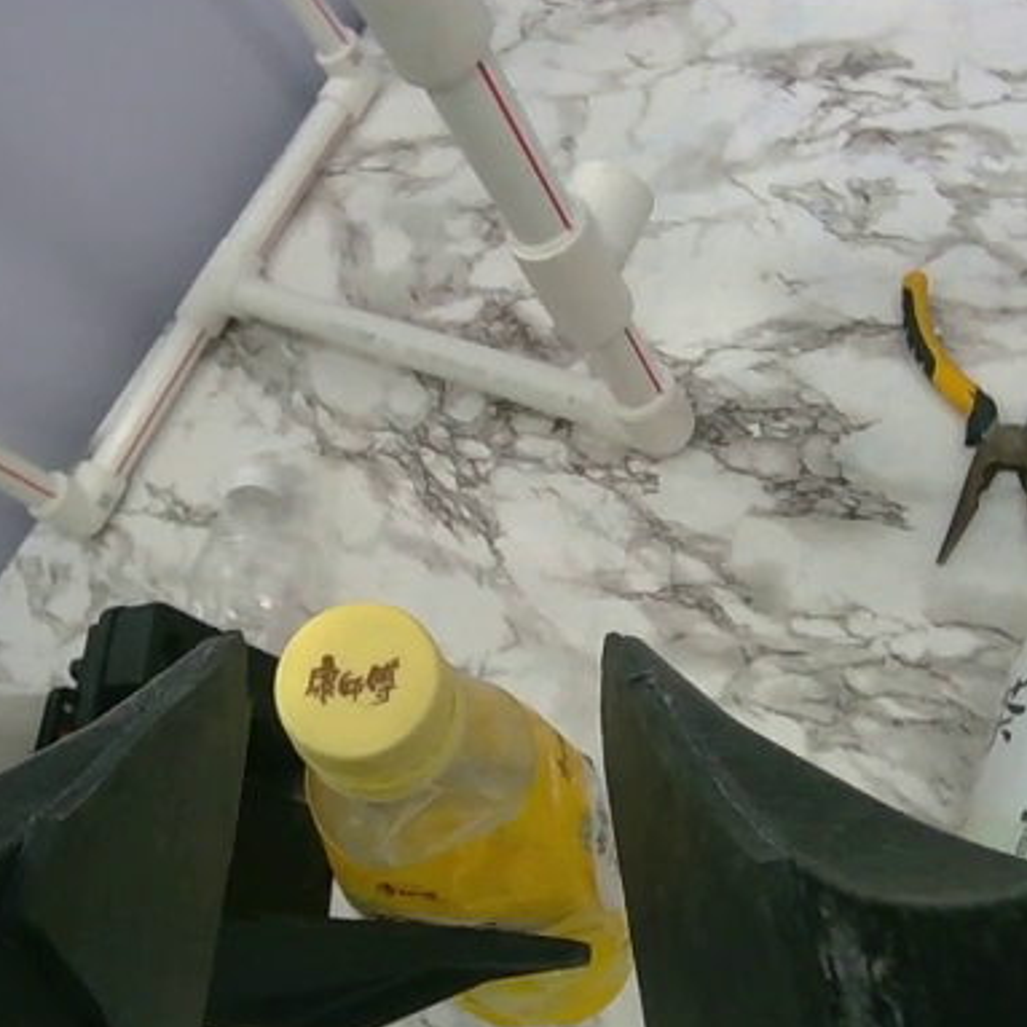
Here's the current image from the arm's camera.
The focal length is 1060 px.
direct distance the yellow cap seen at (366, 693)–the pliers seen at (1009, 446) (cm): 37.9
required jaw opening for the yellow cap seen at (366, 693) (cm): 2.9
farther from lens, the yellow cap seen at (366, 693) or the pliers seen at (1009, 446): pliers
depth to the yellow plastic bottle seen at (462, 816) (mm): 210
